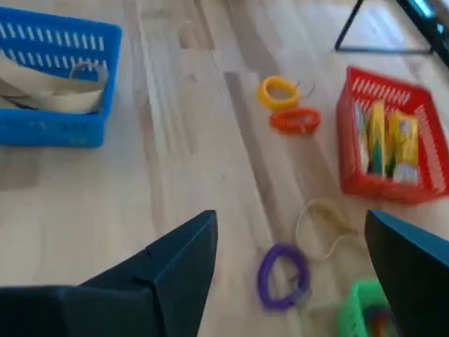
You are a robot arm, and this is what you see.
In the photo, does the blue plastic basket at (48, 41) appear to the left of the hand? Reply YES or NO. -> YES
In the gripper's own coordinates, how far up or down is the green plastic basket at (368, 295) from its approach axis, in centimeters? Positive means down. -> 11.9
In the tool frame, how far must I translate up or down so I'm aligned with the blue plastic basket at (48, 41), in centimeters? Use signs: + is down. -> -6.8
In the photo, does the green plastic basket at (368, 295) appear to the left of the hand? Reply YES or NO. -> NO
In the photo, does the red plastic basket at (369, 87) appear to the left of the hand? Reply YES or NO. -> NO
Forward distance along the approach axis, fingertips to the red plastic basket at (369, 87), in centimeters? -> 28.5
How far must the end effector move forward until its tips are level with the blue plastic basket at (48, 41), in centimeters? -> 20.3
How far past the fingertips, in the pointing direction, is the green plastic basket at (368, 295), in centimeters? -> 8.9
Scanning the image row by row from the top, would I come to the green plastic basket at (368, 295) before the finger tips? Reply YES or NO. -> NO
